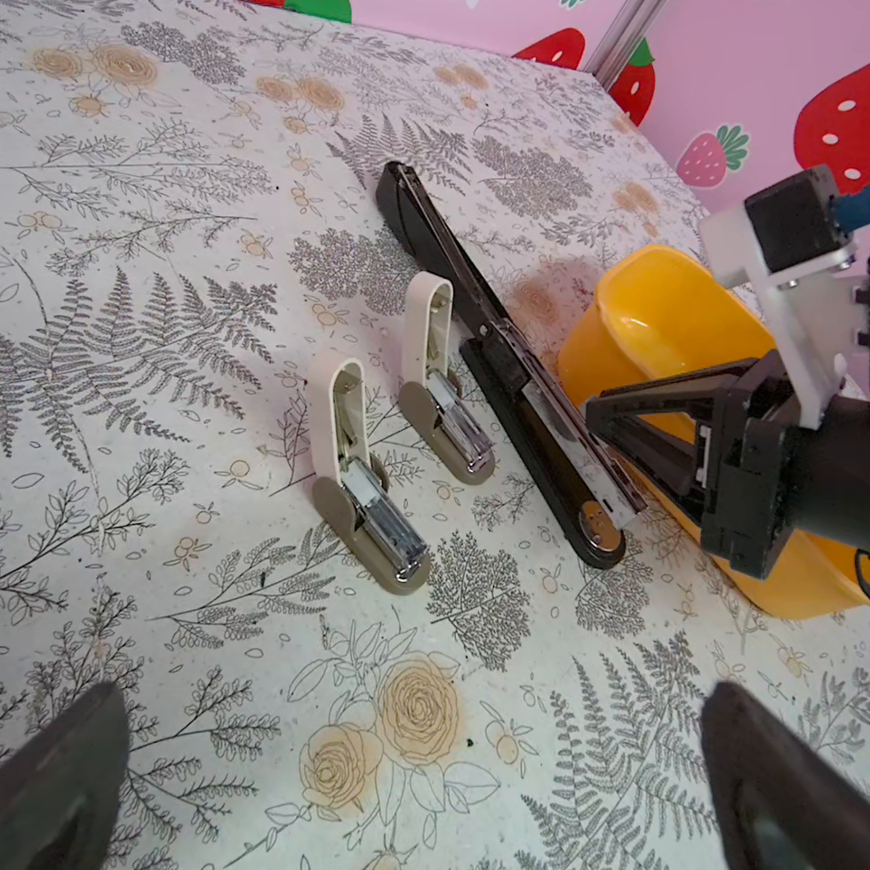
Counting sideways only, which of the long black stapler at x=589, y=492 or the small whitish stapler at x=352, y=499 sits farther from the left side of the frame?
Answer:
the long black stapler
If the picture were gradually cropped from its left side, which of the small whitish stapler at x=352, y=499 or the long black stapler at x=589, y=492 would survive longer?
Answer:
the long black stapler
